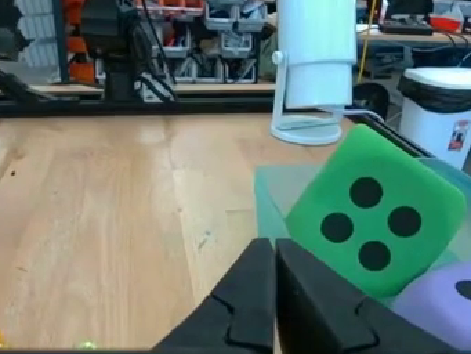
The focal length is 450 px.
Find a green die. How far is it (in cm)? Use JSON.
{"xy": [377, 215], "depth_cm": 24.6}
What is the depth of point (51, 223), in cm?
41.2
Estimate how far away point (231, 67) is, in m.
2.198
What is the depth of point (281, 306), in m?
0.088
